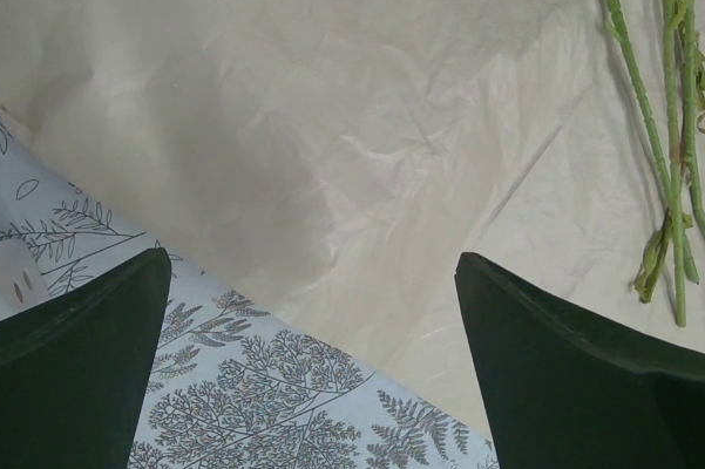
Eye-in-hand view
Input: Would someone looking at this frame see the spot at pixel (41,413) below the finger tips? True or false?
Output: true
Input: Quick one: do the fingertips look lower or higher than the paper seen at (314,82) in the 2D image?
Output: lower
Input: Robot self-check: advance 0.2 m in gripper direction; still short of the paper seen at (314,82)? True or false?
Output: false
